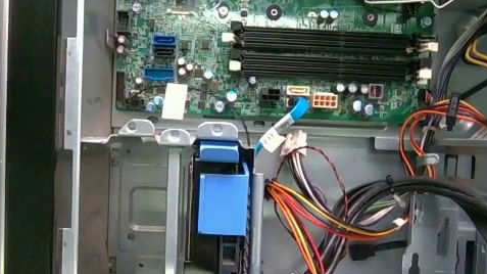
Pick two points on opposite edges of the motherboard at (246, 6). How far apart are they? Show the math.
Actual size ≈ 24.3 cm
Edge pixels: (117, 2), (434, 13)
Apparent size = sqrt((434 - 117)^2 + (13 - 2)^2) = 317 px
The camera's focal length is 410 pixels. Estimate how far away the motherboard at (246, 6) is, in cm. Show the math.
Distance from the camera = focal length * actual size / apparent size = 410 * 24.3 / 317 = 31.4 cm
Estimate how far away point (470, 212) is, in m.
0.240
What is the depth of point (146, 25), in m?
0.306
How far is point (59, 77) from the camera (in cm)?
15.7
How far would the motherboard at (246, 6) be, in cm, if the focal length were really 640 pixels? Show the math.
Distance from the camera = focal length * actual size / apparent size = 640 * 24.3 / 317 = 49.1 cm
